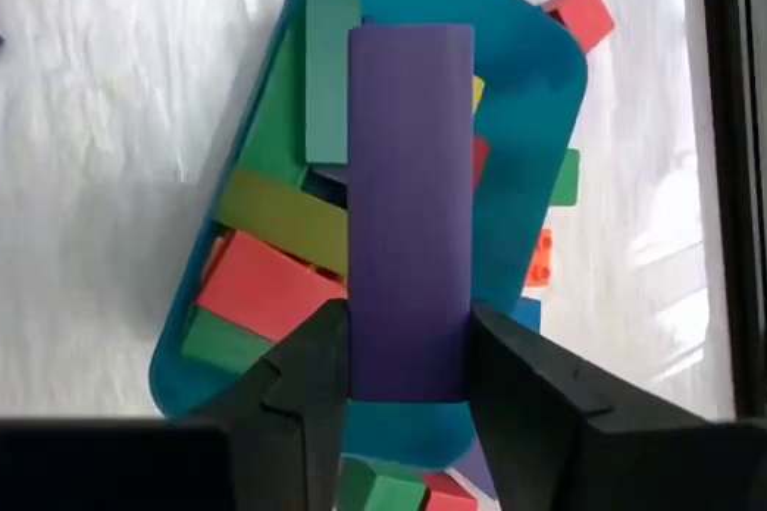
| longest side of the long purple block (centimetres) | 7.2 |
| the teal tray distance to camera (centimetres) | 16.6 |
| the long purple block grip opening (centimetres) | 2.4 |
